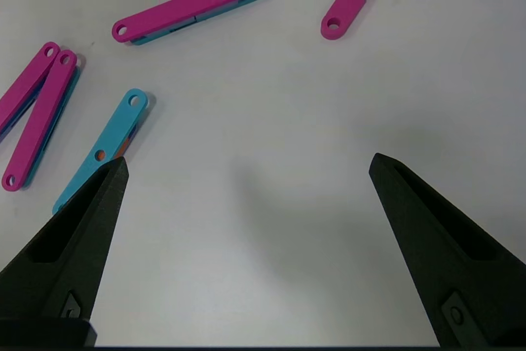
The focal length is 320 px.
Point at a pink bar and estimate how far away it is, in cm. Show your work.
Pixel: (63, 68)
Opposite edges: (9, 190), (70, 51)
Size in the image = sqrt((70 - 9)^2 + (190 - 51)^2) = 152 px
True size: about 12.8 cm
Distance = focal length * true size / size in the image = 320 * 12.8 / 152 = 26.9 cm
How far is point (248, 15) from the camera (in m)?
0.250
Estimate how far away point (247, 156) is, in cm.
22.8
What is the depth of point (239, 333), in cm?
20.6
